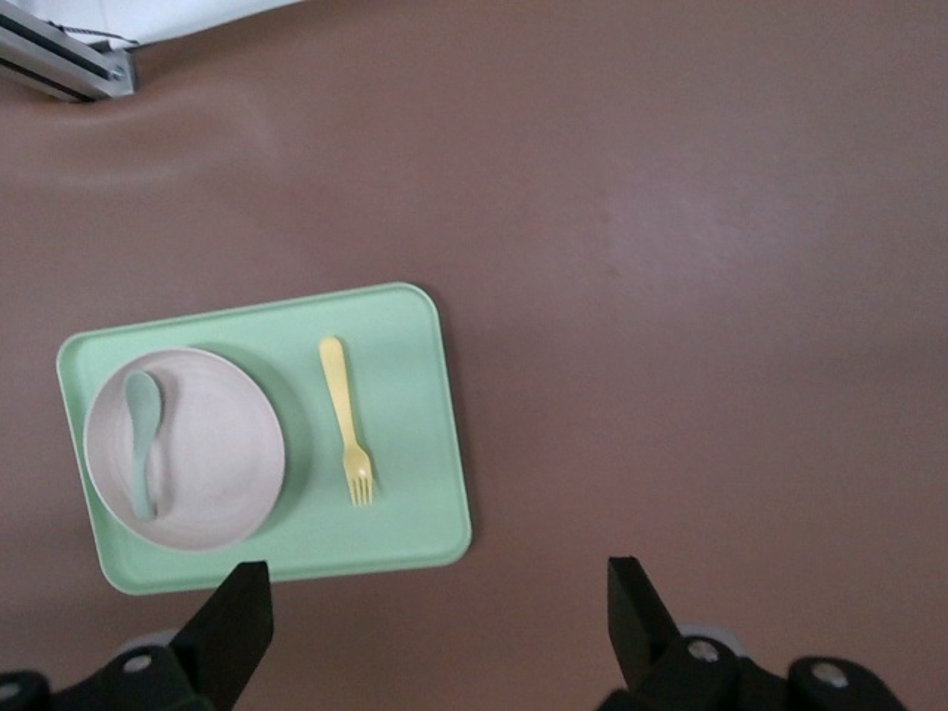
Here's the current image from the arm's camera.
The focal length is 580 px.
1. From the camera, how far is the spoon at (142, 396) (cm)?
Maybe 53.7 cm.
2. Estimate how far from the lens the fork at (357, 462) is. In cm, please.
Estimated at 53.7 cm.
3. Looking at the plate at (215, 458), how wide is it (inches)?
Somewhere near 7.5 in.
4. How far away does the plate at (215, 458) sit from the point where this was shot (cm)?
It's roughly 54.9 cm from the lens.
